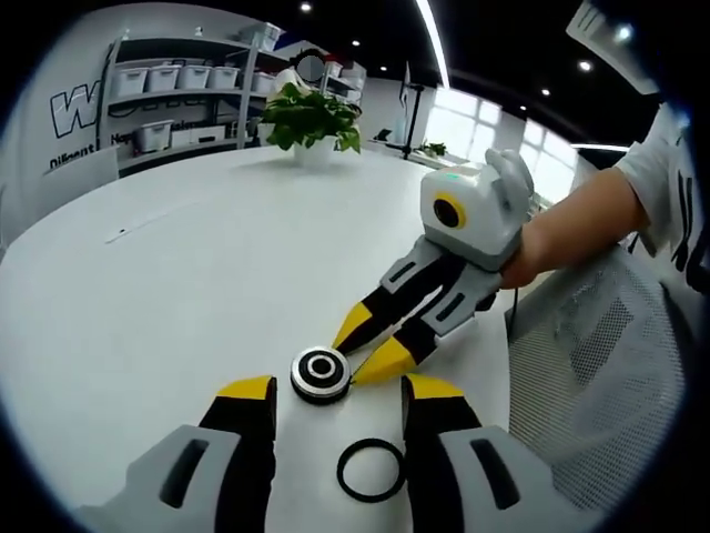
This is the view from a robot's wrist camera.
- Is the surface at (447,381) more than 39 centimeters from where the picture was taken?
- No.
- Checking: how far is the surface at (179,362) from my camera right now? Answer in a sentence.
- The surface at (179,362) sits 14.0 centimeters from the camera.
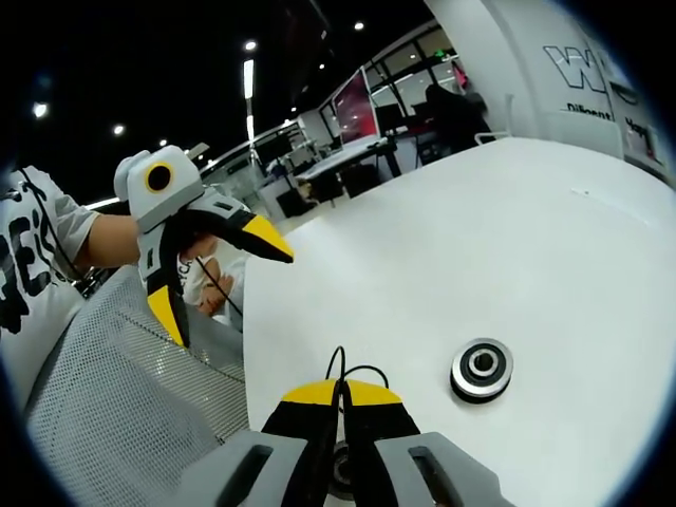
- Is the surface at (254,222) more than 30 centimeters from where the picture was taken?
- No.
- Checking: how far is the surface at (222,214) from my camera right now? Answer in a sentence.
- The surface at (222,214) sits 16.7 centimeters from the camera.
